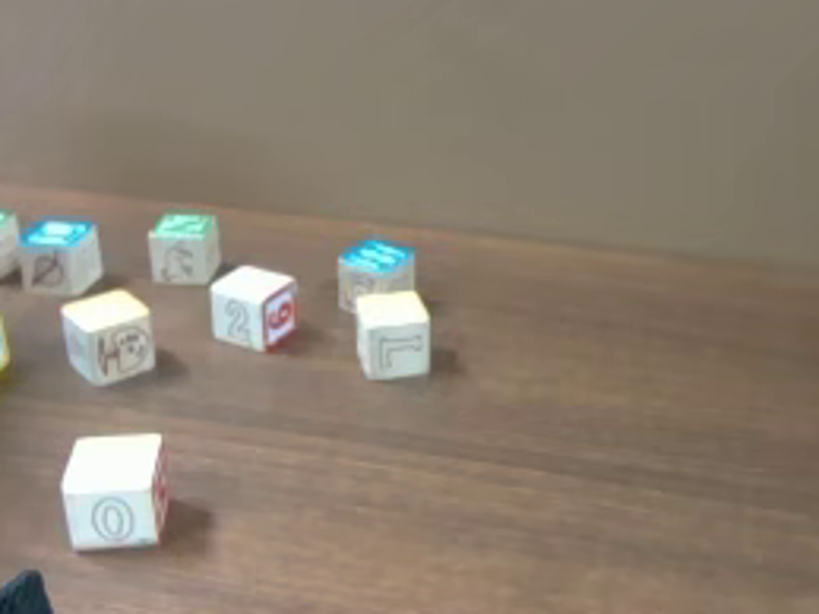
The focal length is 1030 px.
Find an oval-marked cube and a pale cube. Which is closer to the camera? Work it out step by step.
Oval-marked cube: pixel (112, 482), depth ≈ 35.9 cm
Pale cube: pixel (393, 324), depth ≈ 48.0 cm
Comparison: 35.9 < 48.0
Closer to the camera: oval-marked cube
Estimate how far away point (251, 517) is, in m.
0.390
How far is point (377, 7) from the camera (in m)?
0.602
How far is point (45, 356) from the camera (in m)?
0.488
